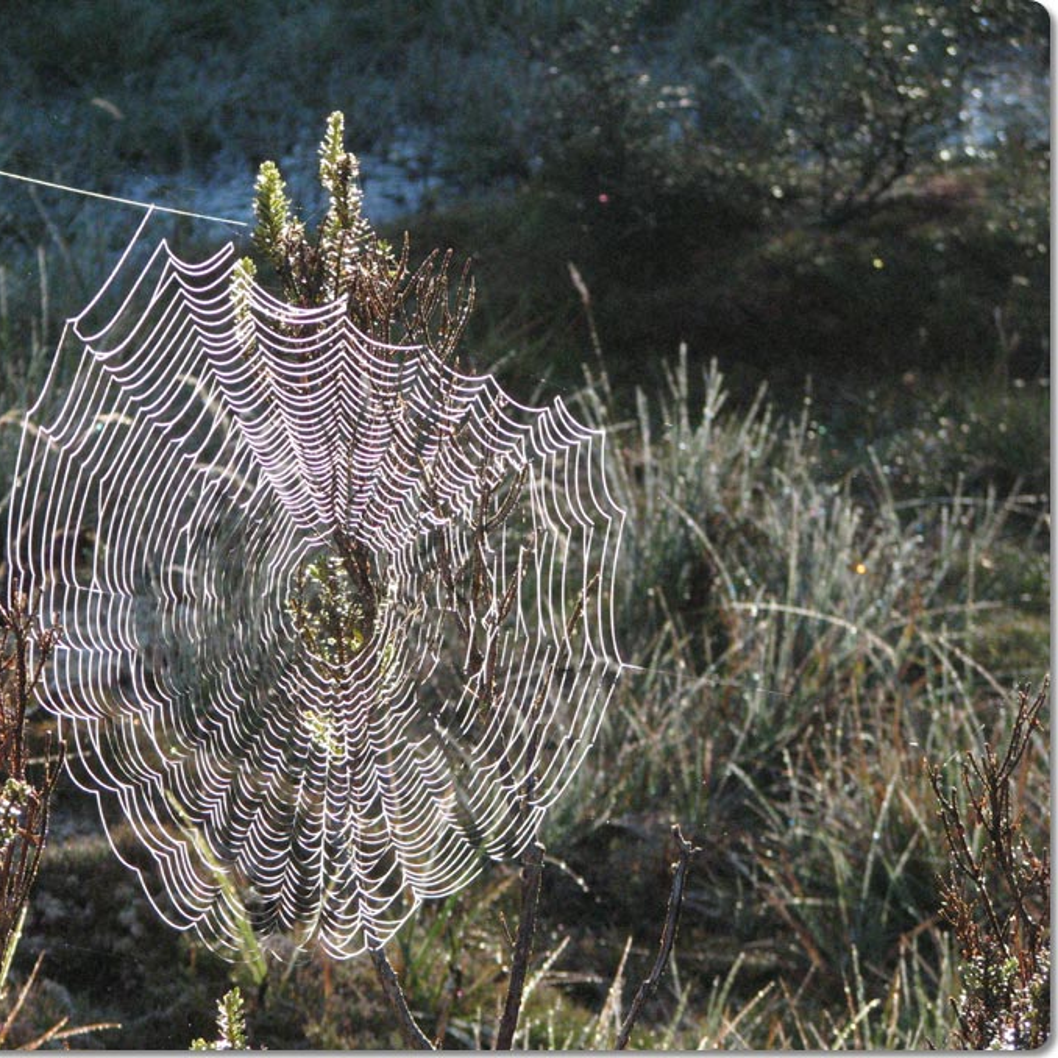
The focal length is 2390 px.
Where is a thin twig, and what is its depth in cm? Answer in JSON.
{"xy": [398, 1002], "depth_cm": 94.0}
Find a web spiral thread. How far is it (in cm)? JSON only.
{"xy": [309, 604], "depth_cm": 107.0}
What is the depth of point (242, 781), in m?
1.160
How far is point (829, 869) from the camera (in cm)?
138.4
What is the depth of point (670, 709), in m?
1.493
